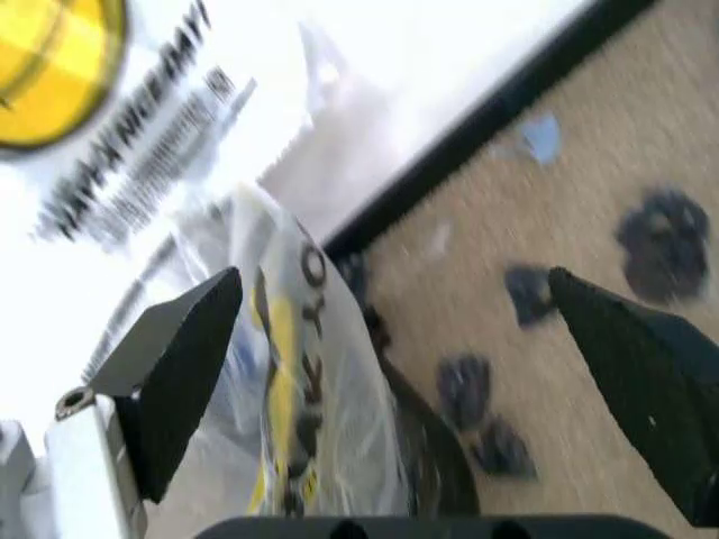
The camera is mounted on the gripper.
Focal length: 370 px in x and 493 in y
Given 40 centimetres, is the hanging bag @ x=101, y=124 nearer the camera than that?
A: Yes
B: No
A
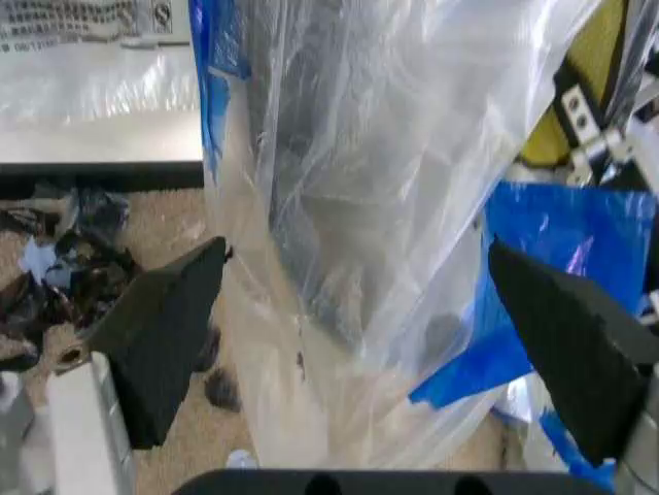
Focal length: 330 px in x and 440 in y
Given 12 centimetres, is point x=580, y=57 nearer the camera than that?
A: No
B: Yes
A
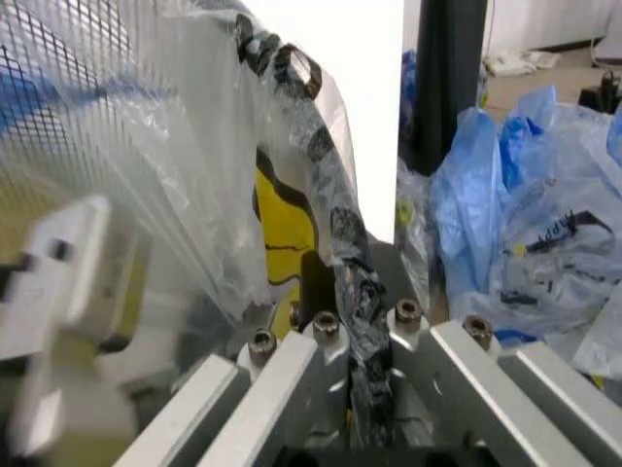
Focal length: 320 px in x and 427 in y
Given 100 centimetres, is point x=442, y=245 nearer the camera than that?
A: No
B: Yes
B
